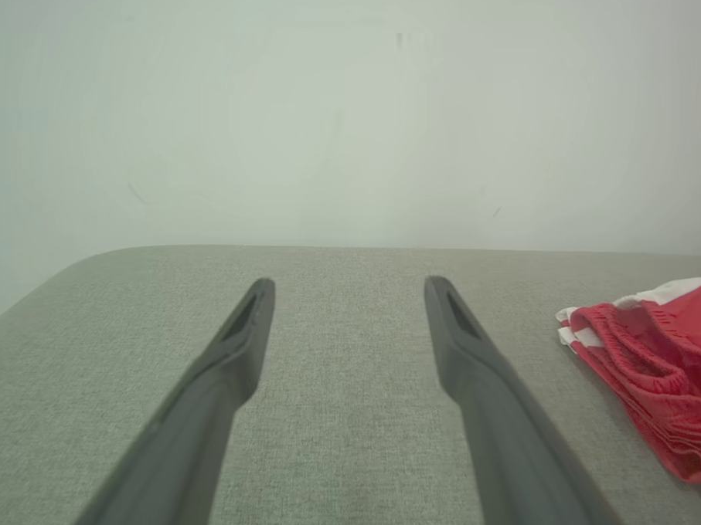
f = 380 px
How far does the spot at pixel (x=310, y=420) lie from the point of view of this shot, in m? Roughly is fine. around 0.23 m
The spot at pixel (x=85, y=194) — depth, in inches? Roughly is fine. around 23 in
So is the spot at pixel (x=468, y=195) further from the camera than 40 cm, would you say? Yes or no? yes
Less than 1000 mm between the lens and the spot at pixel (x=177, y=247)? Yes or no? yes
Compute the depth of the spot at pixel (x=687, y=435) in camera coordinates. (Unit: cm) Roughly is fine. around 20 cm
